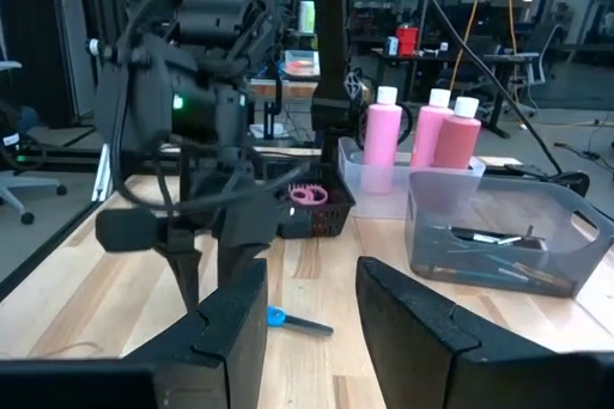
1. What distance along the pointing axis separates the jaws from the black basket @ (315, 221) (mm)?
roughly 364 millimetres
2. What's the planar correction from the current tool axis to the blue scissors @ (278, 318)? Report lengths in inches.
0.6 inches left / 6.4 inches down
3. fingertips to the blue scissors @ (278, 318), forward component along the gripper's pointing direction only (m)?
roughly 0.213 metres
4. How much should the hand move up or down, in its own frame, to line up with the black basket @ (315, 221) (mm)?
126 millimetres down
